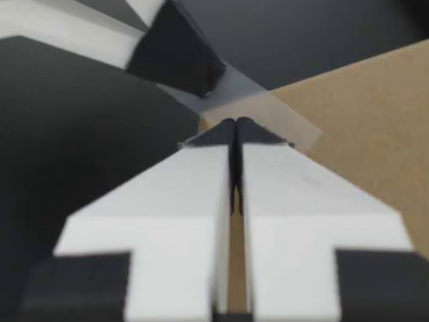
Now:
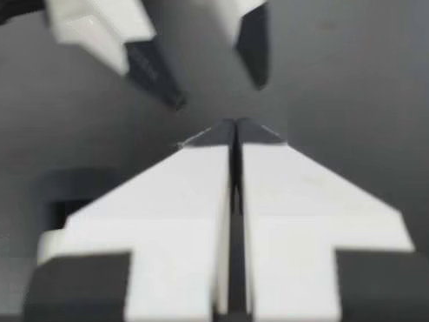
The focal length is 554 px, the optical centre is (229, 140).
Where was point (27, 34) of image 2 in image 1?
out of view
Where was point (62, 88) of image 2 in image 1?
out of view
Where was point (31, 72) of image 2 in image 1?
out of view
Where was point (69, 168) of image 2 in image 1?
out of view
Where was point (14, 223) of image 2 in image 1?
out of view
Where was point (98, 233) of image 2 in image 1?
on the gripper
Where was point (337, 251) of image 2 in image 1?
on the gripper
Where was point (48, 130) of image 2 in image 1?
out of view
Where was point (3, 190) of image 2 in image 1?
out of view
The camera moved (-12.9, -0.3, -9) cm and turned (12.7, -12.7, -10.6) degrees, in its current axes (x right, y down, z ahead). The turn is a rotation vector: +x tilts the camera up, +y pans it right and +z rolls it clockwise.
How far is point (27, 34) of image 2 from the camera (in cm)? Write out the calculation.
In image 1: out of view, so can't triangulate
Estimated depth: about 48.9 cm
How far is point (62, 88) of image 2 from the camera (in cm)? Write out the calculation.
In image 1: out of view, so can't triangulate
Estimated depth: about 45.3 cm
